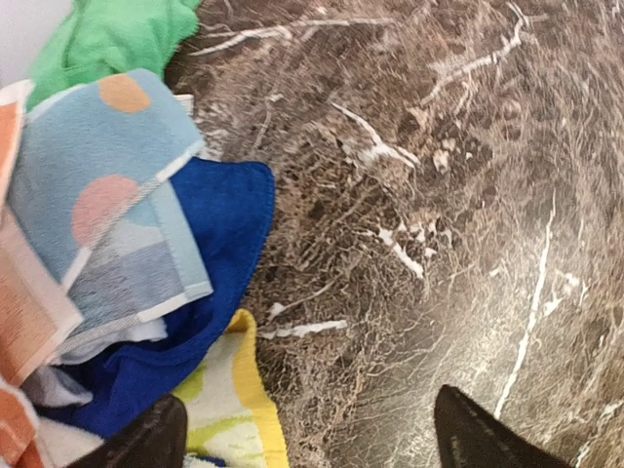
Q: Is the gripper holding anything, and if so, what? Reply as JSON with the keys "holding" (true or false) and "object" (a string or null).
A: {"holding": false, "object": null}
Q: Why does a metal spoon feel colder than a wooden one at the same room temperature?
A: Metal conducts heat away from your hand faster than wood does.
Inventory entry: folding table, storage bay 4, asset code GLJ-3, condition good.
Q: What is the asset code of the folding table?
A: GLJ-3
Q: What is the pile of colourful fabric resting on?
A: The fabric pile is resting on a brown surface with white veins.
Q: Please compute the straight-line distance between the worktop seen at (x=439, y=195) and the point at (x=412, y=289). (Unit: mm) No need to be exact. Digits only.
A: 63
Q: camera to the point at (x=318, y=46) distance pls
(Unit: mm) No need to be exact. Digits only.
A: 229
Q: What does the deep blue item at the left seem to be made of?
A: Fabric
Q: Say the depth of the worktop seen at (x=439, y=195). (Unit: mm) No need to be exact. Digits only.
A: 203
